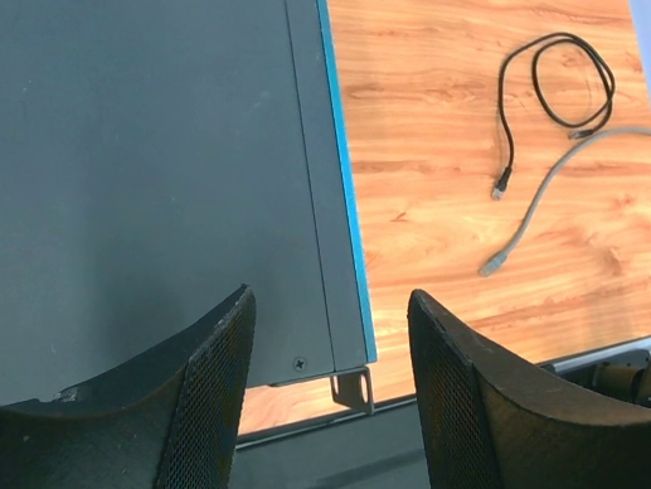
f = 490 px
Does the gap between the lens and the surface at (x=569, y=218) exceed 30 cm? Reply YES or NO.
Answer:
YES.
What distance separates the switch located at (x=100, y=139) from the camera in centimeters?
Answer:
About 17.9 cm.
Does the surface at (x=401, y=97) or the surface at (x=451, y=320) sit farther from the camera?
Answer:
The surface at (x=401, y=97).
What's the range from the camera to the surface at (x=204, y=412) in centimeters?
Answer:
About 9.3 cm.
